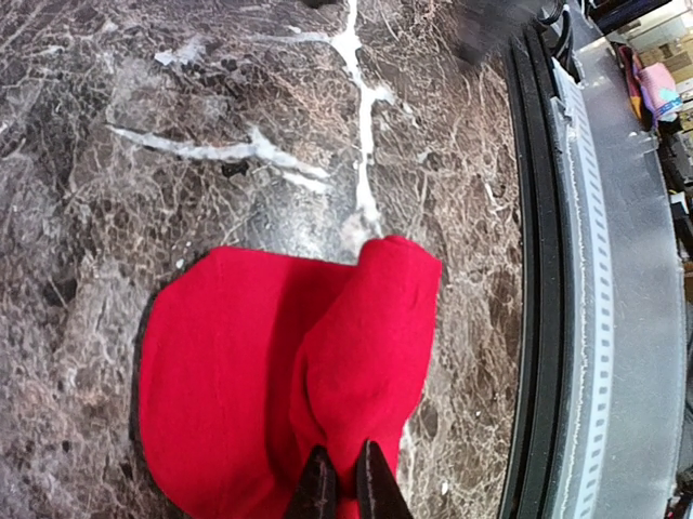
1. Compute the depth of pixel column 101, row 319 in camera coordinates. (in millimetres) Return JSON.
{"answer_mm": 81}
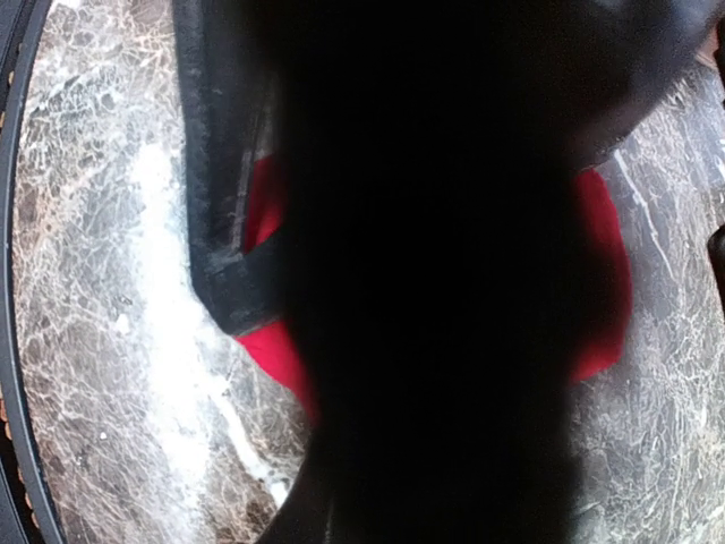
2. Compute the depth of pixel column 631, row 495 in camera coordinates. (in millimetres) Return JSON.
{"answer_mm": 109}
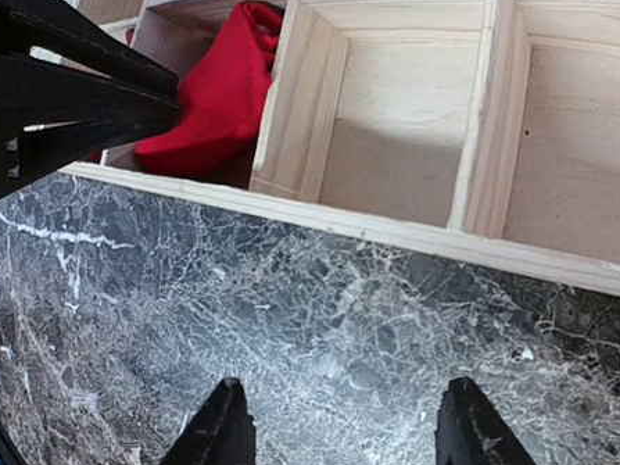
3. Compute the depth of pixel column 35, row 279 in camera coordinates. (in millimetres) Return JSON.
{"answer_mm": 327}
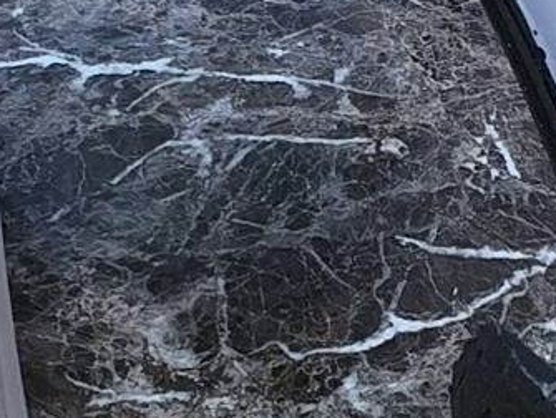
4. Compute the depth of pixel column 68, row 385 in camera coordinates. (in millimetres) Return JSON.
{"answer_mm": 251}
